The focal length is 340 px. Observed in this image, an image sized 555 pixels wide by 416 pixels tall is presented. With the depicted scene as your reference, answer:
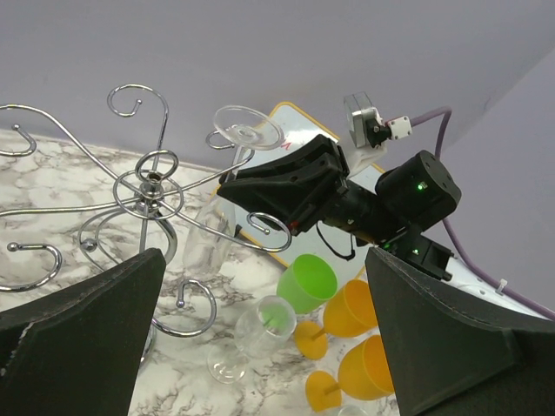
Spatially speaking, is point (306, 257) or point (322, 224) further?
point (322, 224)

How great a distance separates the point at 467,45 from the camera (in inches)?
28.57

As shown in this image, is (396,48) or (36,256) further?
(396,48)

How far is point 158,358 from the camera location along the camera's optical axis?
50.6cm

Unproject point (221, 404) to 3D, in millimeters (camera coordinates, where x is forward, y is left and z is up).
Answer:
(506, 85, -296)

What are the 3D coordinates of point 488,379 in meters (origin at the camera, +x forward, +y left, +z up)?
(0.063, -0.040, -0.032)

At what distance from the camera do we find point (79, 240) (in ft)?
1.79

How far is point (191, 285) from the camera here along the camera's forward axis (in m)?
0.61

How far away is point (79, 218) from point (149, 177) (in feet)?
1.31

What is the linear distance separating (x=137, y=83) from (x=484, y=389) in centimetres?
69.4

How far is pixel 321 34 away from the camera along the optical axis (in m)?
0.63

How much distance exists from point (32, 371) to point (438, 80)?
894mm

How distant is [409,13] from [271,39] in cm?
26.5

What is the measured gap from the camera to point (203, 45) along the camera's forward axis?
60.3 cm

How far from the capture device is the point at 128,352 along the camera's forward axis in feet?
0.37

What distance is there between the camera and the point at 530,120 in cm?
81.2

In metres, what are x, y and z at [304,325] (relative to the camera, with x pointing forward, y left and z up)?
(0.663, -0.052, -0.229)

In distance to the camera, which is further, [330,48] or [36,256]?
[330,48]

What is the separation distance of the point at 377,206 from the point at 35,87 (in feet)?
2.02

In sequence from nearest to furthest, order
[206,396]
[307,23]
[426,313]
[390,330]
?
[426,313], [390,330], [206,396], [307,23]

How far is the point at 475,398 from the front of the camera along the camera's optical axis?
0.225ft

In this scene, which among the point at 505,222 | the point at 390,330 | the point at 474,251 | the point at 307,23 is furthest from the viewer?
the point at 474,251
